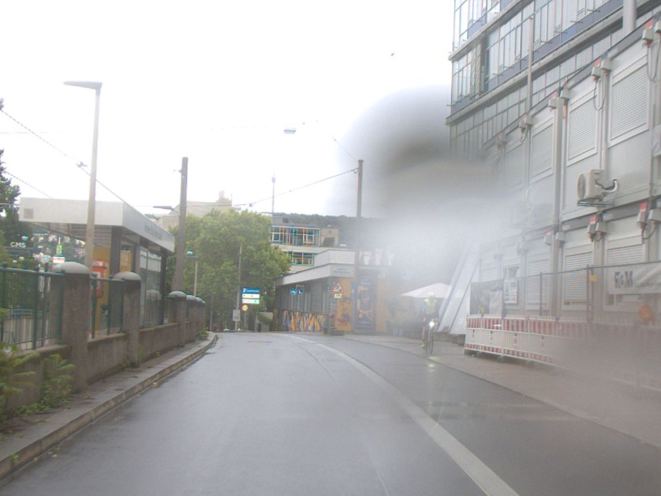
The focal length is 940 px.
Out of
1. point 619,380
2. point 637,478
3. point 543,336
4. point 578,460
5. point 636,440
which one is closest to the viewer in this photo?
point 637,478

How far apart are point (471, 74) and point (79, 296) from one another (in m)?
40.1

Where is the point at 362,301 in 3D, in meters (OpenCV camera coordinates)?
(2.11, 3.37, 62.19)

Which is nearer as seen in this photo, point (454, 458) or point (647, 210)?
point (454, 458)

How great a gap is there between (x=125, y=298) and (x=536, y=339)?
30.4 ft

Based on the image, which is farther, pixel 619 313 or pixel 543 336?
pixel 543 336

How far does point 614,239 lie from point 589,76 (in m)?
3.49

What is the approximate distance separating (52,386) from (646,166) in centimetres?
995

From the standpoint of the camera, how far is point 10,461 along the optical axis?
24.2 feet

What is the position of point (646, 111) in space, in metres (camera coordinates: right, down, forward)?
(5.19, -2.13, 15.50)

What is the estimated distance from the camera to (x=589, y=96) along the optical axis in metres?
18.4

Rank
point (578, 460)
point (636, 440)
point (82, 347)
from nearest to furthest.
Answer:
point (578, 460) < point (636, 440) < point (82, 347)

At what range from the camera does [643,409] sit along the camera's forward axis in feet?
39.8

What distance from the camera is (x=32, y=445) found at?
8.28m

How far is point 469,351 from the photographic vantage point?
1001 inches

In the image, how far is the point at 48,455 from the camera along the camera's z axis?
336 inches

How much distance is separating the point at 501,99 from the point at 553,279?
90.7 ft

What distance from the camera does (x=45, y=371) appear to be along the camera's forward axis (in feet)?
35.2

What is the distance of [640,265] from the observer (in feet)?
49.4

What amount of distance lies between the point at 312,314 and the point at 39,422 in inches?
2707

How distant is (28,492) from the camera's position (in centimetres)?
706

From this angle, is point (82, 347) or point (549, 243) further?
point (549, 243)

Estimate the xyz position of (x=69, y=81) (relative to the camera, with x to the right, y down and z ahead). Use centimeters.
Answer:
(-405, -246, 1479)
